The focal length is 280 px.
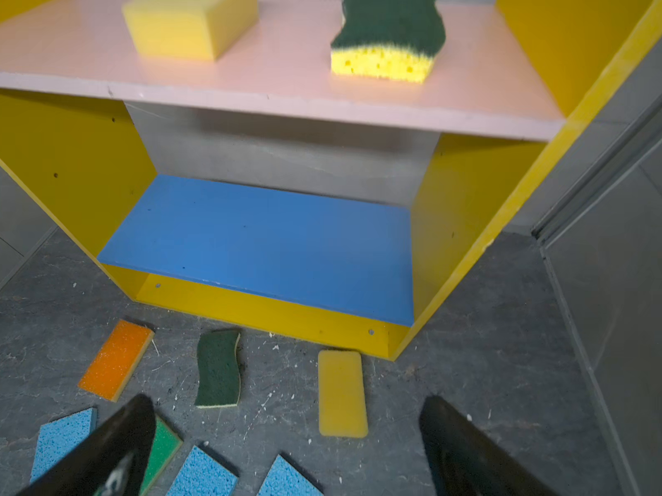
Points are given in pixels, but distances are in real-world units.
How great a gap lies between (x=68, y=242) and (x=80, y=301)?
0.565 feet

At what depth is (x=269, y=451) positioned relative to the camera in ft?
1.298

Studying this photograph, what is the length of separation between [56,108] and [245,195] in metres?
0.273

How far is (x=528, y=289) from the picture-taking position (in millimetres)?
597

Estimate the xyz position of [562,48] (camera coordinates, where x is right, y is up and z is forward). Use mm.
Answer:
(140, 114, 193)

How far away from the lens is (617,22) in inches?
6.22

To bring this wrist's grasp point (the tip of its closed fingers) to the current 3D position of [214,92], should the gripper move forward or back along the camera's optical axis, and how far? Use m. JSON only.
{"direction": "forward", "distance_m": 0.074}

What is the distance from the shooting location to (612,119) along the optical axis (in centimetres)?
52.4

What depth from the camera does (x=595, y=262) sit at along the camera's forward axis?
561 millimetres

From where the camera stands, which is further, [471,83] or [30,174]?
[30,174]

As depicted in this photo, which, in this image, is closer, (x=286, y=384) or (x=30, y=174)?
(x=30, y=174)

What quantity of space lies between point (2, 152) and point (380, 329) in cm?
56.1

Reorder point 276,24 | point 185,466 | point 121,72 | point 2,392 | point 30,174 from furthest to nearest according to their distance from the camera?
point 2,392 > point 185,466 > point 30,174 > point 276,24 > point 121,72

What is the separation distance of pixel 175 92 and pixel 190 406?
0.428 meters

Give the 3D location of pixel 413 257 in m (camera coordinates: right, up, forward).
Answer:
(0.115, -0.012, 0.423)

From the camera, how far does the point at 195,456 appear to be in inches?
14.38

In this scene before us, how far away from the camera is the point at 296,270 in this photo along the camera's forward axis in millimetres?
406

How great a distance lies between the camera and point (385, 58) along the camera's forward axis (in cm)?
18.2

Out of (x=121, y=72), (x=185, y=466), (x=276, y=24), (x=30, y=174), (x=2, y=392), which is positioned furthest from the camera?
(x=2, y=392)

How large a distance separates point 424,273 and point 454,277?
7.8 centimetres

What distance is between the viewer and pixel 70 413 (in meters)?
0.387

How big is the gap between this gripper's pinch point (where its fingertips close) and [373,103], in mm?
159

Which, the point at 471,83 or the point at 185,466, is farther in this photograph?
the point at 185,466

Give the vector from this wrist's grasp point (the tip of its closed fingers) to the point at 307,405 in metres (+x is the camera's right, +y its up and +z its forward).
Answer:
(-0.027, -0.180, 0.342)

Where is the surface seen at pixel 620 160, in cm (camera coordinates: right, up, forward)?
(47.8, 13.8, 54.3)

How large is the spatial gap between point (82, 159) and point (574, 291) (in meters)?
0.853

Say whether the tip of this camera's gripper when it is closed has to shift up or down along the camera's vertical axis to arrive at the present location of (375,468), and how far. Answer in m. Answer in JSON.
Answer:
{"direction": "down", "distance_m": 0.239}
